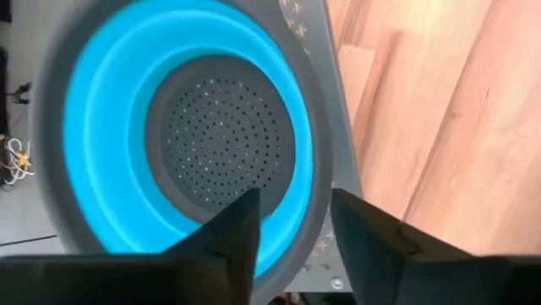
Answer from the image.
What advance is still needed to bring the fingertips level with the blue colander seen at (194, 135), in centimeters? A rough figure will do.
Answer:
About 13 centimeters along the axis.
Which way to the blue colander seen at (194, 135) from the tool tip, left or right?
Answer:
For the blue colander seen at (194, 135), it's left.
